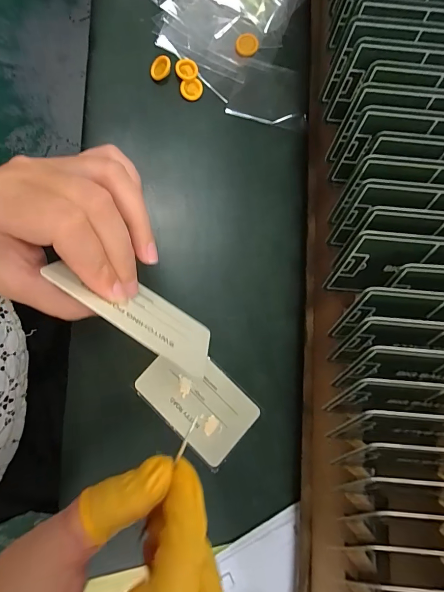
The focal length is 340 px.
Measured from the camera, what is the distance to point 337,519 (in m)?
0.272

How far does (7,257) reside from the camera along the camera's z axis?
0.151 metres

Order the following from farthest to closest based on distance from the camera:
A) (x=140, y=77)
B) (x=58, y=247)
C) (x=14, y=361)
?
(x=14, y=361)
(x=140, y=77)
(x=58, y=247)

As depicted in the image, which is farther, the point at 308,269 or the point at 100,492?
the point at 308,269

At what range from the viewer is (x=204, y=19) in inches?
10.88

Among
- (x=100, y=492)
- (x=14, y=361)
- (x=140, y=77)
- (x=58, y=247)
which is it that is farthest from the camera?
(x=14, y=361)

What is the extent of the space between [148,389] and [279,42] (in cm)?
32.2

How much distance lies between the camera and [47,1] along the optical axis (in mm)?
948

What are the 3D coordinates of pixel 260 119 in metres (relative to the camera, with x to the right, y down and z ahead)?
(0.034, -0.159, 0.288)

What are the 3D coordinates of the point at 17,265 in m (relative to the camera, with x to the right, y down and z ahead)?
(-0.101, -0.016, 0.156)

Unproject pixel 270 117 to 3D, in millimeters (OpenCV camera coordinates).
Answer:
(42, -161, 288)

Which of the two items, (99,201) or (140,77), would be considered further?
(140,77)

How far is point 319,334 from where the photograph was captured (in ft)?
0.897

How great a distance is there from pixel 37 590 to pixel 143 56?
1.143ft

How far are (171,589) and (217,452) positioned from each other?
14.0cm

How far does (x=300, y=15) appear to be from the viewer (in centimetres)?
28.6

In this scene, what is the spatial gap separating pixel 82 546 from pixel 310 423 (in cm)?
17.0

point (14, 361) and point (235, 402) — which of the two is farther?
point (14, 361)

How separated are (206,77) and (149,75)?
0.052 metres

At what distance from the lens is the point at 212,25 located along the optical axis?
0.277 metres

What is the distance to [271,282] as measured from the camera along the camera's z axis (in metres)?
0.301

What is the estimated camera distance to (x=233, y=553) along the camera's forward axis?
28.7 centimetres
